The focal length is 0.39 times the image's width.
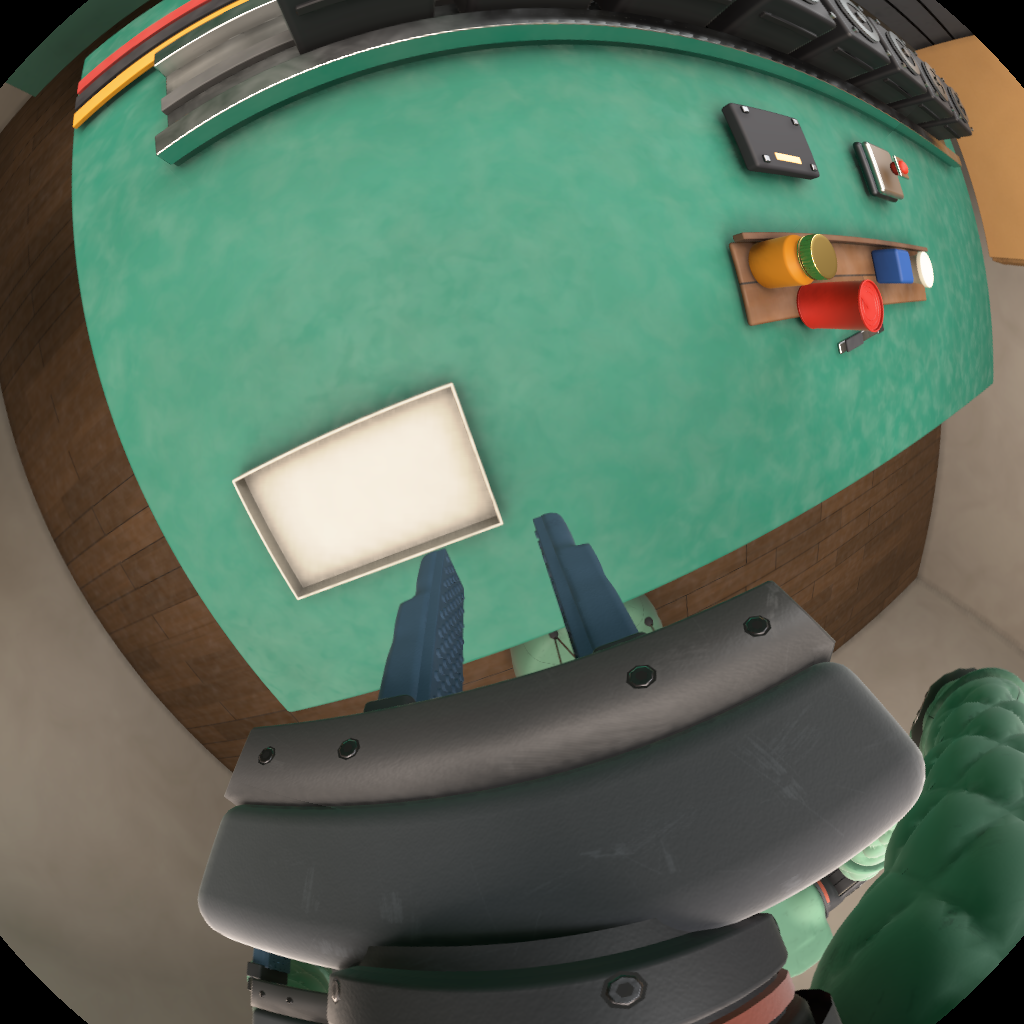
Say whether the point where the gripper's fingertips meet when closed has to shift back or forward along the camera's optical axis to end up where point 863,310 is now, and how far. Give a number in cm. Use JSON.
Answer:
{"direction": "forward", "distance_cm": 11.1}

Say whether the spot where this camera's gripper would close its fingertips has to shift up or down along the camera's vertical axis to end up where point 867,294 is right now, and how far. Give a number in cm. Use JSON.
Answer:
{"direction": "up", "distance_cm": 24.3}

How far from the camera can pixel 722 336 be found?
35.6 centimetres

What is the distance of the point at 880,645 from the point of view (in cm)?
180.3

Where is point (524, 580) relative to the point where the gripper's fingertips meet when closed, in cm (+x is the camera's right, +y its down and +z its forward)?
(1.9, 5.5, 26.2)

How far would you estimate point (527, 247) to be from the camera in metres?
0.298

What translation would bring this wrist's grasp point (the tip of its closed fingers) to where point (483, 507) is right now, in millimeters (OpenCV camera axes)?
(-21, -21, 222)

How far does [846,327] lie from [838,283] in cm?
5.0

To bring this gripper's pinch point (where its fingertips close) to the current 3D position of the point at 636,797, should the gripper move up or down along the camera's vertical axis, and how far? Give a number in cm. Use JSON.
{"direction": "down", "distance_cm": 1.7}

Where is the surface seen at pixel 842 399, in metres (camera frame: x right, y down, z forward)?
(0.465, -0.158, 0.413)

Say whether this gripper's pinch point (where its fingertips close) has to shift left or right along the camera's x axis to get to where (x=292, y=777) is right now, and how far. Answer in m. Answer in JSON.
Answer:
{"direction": "left", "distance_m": 0.033}

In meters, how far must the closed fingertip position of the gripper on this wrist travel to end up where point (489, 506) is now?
0.224

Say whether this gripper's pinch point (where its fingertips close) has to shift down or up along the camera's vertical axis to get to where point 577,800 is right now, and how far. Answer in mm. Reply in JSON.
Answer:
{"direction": "down", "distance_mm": 19}

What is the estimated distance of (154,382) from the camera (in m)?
0.268

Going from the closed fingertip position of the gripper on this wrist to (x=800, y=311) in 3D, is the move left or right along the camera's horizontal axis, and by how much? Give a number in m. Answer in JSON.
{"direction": "right", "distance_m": 0.343}

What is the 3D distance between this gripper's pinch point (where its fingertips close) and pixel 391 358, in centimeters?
24.0

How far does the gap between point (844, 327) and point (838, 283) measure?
1.97 inches

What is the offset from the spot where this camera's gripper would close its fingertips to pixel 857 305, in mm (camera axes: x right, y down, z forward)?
(357, -226, 108)

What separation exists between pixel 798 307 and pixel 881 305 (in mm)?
106

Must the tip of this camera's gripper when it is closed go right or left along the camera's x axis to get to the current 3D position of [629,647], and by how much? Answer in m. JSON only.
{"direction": "right", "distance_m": 0.025}
